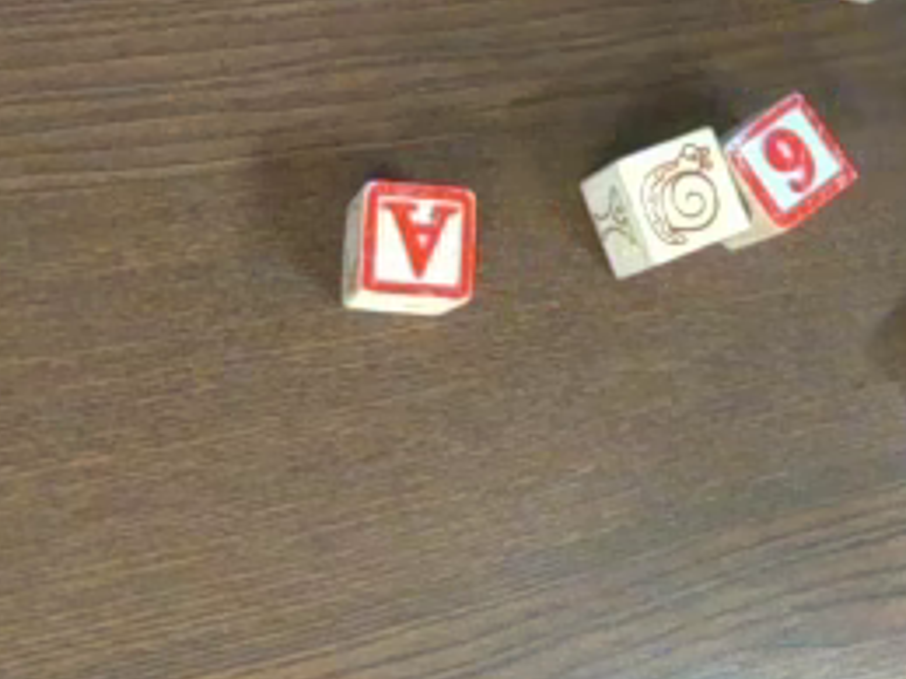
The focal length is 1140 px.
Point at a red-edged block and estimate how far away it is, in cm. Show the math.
Pixel: (411, 225)
Edge pixels: (409, 183), (409, 313)
Size in the image = 313 - 183 = 130 px
True size: about 3.4 cm
Distance = focal length * true size / size in the image = 1140 * 3.4 / 130 = 29.8 cm
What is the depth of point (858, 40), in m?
0.352
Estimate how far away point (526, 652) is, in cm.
32.4
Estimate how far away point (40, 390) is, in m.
0.308
